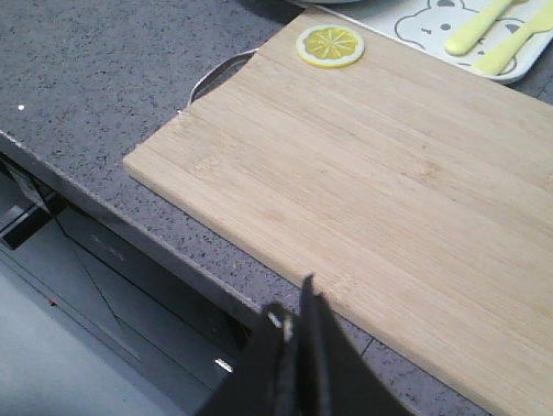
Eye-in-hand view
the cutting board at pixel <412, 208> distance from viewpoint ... 360 mm
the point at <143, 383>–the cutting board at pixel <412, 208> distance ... 925 mm
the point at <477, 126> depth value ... 403 mm
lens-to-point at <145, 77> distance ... 469 mm
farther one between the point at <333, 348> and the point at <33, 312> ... the point at <33, 312>
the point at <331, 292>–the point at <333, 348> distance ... 238 mm
